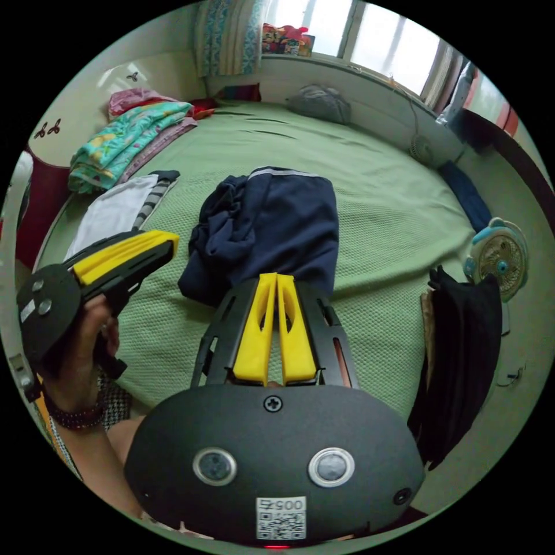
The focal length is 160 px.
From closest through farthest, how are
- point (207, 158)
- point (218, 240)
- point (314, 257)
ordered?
point (218, 240) < point (314, 257) < point (207, 158)

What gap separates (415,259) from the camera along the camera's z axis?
28.8 centimetres

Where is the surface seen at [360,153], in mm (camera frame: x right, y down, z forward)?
(353, -555, 516)

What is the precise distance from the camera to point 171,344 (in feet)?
0.690

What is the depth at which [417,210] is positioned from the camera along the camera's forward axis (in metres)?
0.390

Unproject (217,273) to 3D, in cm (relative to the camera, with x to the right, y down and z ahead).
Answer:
(-8.4, -1.1, 21.1)

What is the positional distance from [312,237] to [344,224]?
0.116 metres

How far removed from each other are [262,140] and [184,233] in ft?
1.517

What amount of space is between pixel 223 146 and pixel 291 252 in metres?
0.491

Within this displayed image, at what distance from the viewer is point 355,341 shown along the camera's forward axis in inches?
9.28

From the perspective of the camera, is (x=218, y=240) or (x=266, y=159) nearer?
(x=218, y=240)

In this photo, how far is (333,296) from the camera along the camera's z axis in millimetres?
256

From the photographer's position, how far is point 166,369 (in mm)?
196

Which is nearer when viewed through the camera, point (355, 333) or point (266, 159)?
point (355, 333)

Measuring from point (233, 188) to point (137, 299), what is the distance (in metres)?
0.261

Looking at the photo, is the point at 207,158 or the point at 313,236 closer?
the point at 313,236

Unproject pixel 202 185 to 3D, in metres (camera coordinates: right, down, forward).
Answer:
(-0.183, -0.229, 0.322)

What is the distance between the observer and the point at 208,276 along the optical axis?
21.2 centimetres

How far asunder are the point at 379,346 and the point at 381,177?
573mm

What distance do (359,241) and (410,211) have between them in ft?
0.925

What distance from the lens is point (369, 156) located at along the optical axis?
20.35 inches

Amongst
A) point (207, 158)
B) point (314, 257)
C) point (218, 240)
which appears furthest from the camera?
point (207, 158)

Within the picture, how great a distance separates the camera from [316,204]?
0.289m
